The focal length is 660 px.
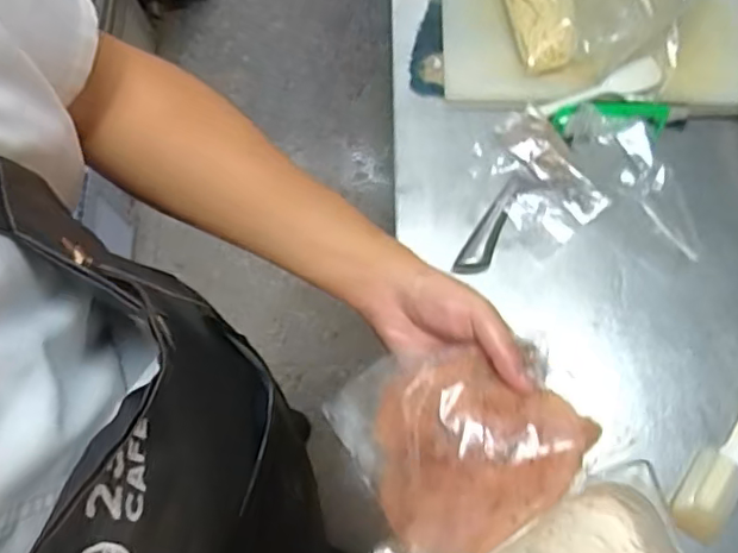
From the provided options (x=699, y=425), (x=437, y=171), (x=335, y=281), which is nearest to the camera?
(x=335, y=281)

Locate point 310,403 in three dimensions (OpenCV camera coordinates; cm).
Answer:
(-13.1, 28.8, 150.3)

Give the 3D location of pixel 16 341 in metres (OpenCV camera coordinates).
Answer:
(-0.130, 0.024, 0.253)

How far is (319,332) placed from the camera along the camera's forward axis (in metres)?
1.552

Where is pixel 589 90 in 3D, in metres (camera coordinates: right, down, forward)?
(0.258, -0.216, 0.754)

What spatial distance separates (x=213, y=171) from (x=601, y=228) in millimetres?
429

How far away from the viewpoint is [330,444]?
1.444m

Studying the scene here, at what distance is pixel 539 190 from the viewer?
2.308 feet

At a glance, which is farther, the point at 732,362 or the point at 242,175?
the point at 732,362

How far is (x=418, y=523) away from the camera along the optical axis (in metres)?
0.453

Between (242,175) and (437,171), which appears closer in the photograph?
(242,175)

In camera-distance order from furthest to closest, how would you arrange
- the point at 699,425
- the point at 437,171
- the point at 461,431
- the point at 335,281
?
the point at 437,171 → the point at 699,425 → the point at 335,281 → the point at 461,431

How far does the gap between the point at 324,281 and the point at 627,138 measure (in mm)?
372

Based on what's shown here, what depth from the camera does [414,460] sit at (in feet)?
1.473

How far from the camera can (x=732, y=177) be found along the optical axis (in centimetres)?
72.6

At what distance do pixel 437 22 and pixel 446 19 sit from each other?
15 millimetres

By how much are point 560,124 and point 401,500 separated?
48.4 centimetres

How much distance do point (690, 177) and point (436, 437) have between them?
0.486 metres

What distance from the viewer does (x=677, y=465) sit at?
63.8cm

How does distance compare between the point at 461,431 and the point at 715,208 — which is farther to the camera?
the point at 715,208

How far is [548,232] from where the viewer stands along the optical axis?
0.708 meters

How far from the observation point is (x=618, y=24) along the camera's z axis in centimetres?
73.0

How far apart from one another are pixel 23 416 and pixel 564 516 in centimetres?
50.8
